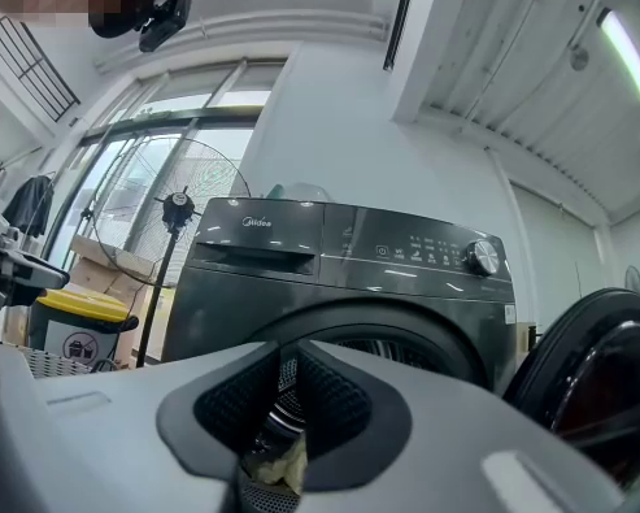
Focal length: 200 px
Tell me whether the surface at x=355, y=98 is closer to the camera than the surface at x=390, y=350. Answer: No
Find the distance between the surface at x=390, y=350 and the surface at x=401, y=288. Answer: 0.09 metres
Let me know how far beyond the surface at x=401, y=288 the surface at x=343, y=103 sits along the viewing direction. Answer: 1.26 metres
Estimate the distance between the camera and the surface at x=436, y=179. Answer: 1.36 metres
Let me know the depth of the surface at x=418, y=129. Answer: 1.53 metres
